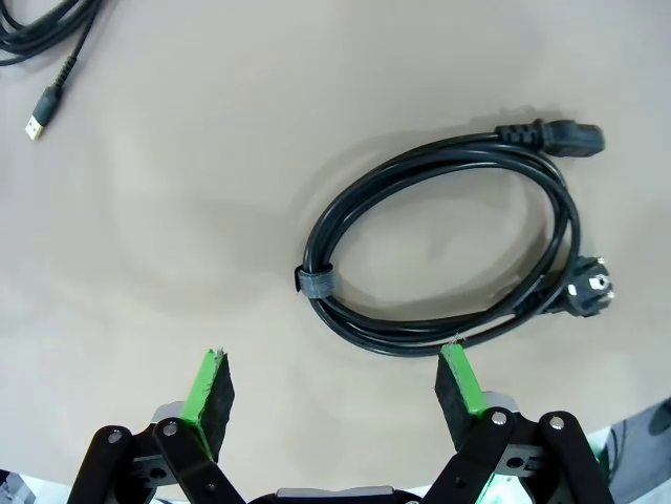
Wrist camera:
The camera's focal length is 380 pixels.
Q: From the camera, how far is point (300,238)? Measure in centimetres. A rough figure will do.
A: 20
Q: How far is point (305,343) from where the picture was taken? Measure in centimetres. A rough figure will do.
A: 22
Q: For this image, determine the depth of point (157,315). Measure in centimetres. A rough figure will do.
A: 21
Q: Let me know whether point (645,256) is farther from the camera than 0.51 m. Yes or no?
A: no
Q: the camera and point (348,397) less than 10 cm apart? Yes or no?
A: no
